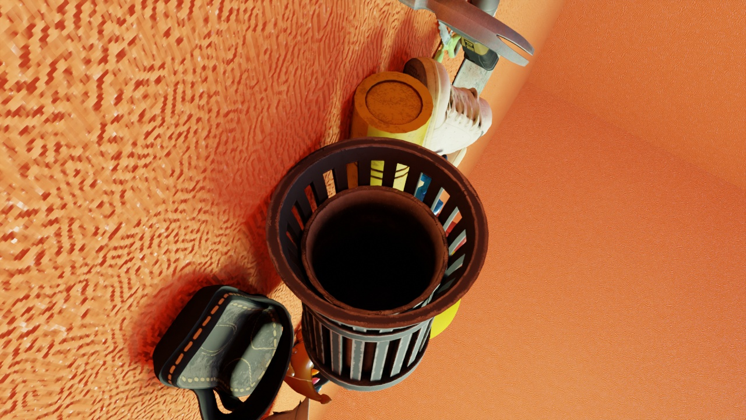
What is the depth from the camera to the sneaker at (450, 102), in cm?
61.7
